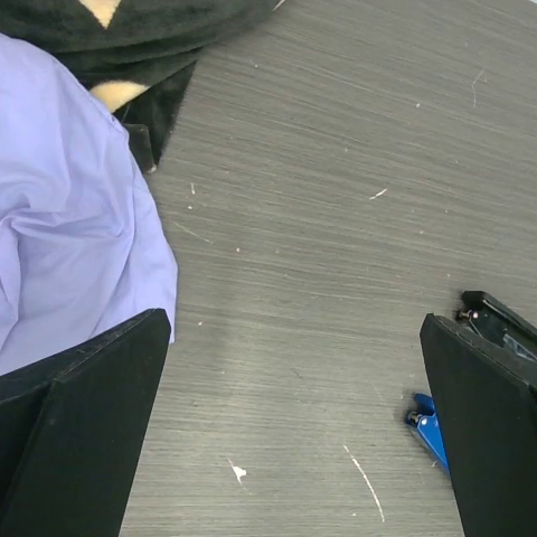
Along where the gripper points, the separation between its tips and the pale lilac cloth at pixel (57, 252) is 119 millimeters.
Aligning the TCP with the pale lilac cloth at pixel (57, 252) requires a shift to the left.
